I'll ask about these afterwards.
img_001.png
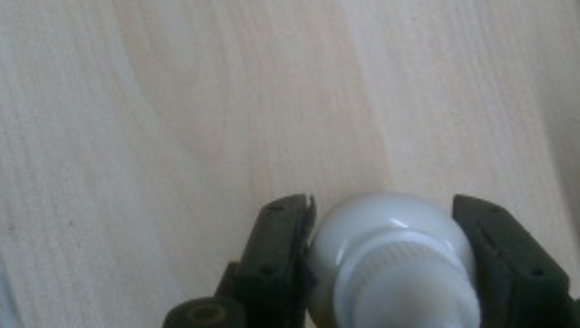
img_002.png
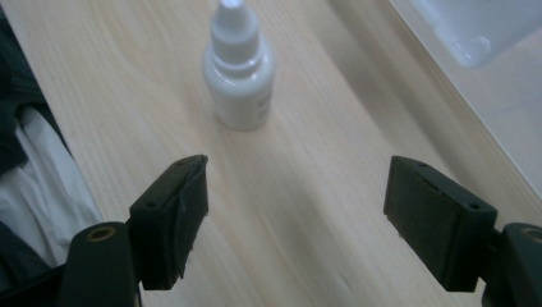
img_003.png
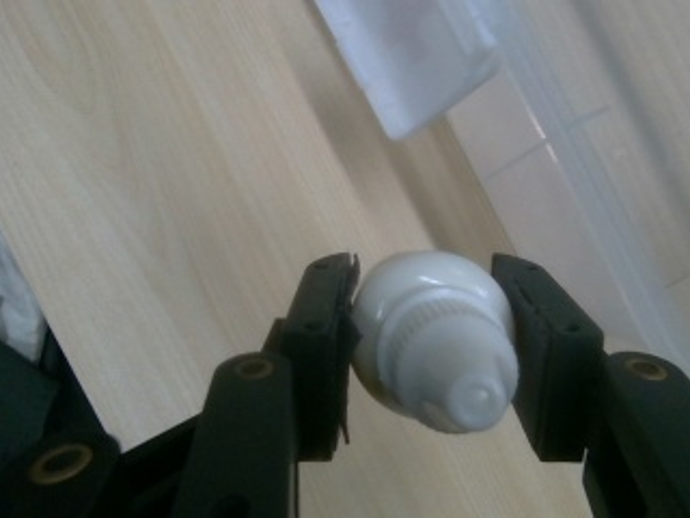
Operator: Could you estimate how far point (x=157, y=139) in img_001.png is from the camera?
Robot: 13.8 centimeters
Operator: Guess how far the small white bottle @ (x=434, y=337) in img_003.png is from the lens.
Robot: 7.3 centimeters
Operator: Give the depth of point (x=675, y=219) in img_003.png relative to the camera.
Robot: 22.9 centimeters
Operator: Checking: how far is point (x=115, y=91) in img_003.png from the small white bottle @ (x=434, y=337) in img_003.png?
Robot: 21.9 centimeters
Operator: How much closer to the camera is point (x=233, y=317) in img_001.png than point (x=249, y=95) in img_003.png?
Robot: 16.1 centimeters
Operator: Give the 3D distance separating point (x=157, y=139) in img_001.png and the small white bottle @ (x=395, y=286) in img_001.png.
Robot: 8.9 centimeters
